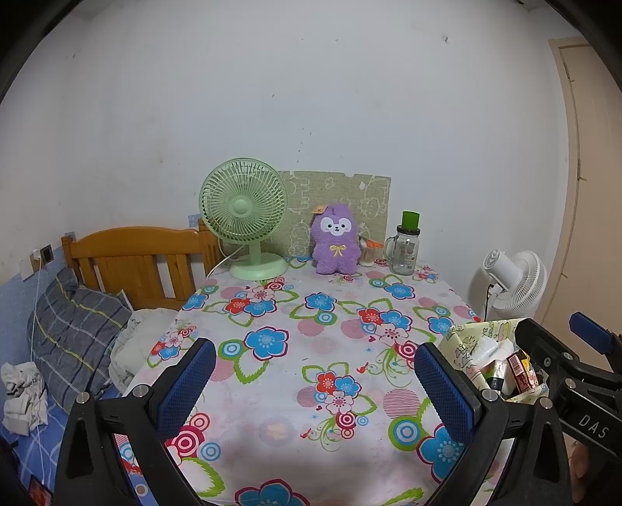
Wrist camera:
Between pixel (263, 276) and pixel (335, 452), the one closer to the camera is pixel (335, 452).
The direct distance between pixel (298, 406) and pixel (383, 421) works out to 12.1 centimeters.
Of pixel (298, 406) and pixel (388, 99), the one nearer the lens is pixel (298, 406).
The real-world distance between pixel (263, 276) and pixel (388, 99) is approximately 69.7 centimeters.
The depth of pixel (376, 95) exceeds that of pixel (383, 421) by 33.3 centimeters.
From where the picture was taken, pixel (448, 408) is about 7.1 centimeters away.
